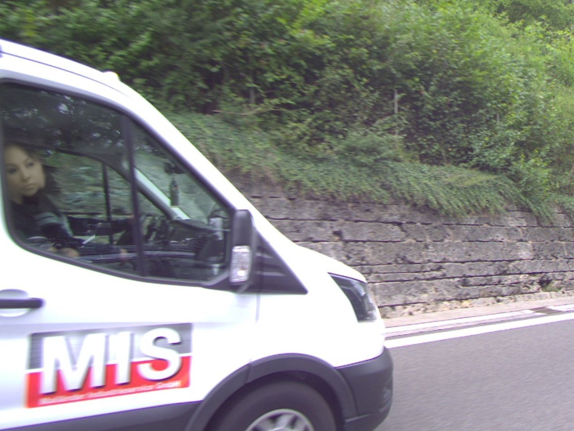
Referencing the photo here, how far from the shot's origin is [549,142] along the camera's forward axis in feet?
31.9

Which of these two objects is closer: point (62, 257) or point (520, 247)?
point (62, 257)

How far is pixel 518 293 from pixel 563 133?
4965 millimetres

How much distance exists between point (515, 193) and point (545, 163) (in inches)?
96.1

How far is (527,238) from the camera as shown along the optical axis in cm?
878

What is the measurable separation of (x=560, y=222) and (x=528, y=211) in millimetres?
1085

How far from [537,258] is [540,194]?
1412 mm

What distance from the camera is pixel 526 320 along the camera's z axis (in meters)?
6.53

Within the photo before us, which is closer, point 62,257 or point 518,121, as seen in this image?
point 62,257

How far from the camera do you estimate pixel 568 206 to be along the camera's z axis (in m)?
9.50

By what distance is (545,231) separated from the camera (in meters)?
9.10

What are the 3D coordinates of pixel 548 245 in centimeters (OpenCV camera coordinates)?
(560, 60, 897)

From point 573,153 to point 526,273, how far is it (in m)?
4.13

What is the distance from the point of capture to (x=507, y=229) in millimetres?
8588

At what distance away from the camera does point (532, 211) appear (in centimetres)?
896

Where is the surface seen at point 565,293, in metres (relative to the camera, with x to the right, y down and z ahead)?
(5.80, 1.57, 8.68)

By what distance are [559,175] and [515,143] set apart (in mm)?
1437

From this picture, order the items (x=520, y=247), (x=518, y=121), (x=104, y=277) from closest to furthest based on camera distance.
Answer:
(x=104, y=277) → (x=520, y=247) → (x=518, y=121)

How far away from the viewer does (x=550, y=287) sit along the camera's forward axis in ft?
28.4

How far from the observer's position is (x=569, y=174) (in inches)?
402

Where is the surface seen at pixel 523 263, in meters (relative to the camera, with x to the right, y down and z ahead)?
(4.77, 0.94, 8.50)

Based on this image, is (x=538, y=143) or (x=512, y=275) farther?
(x=538, y=143)

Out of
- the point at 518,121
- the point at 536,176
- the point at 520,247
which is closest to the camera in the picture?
the point at 520,247
